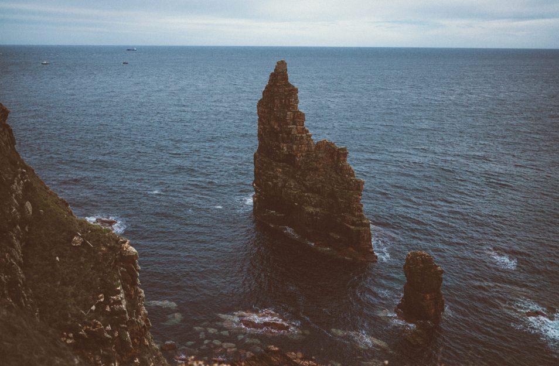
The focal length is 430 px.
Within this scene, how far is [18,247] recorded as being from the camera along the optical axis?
35500 mm

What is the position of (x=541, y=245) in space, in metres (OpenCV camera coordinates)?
(47.59, 11.27, 77.50)

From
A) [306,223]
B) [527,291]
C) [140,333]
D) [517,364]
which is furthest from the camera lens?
[306,223]

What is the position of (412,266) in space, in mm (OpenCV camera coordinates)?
(18673, 11655, 59812)

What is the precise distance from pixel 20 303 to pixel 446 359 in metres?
47.1

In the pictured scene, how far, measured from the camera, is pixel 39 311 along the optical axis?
34.2 metres

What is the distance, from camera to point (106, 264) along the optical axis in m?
37.8

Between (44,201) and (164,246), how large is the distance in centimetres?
3732

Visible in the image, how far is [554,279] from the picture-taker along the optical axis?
223 ft

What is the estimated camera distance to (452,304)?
208ft

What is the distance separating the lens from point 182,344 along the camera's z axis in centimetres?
5334

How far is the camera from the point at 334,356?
52.8 m

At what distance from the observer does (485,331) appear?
5753 centimetres

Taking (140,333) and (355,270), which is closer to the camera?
(140,333)

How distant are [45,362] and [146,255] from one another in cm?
4277

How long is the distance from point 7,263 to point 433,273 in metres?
50.2

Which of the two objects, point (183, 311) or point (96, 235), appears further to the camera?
point (183, 311)

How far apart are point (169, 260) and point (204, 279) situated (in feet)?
27.7

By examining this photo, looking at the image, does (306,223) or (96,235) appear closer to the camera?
(96,235)

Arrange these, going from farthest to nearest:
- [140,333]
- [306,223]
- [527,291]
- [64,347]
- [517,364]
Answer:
[306,223] → [527,291] → [517,364] → [140,333] → [64,347]

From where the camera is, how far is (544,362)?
171 feet

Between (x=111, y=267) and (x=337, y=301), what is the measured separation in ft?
119

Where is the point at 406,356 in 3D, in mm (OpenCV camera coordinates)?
(15912, 21728, 53312)
